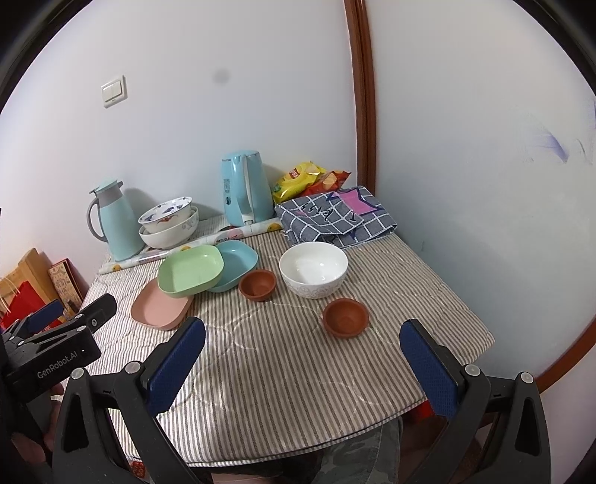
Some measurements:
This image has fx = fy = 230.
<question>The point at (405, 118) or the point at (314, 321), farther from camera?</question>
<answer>The point at (405, 118).</answer>
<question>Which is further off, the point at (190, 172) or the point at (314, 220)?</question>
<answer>The point at (190, 172).</answer>
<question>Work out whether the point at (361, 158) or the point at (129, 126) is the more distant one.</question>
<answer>The point at (361, 158).</answer>
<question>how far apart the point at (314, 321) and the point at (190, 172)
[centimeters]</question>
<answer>Approx. 59.3 cm.</answer>
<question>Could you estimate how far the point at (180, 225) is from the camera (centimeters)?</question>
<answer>Approx. 53.5 cm.</answer>
